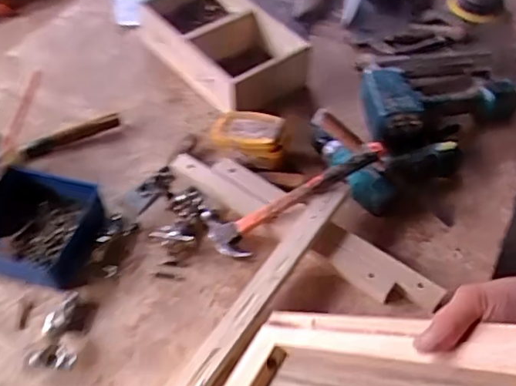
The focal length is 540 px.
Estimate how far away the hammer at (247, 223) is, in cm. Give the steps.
Edge pixels: (211, 241), (385, 153)
Actual span across the view: about 26.9 cm
Apparent span = sqrt((385 - 211)^2 + (241 - 153)^2) = 195 px
Depth = focal length * actual span / apparent span = 540 * 26.9 / 195 = 74.5 cm
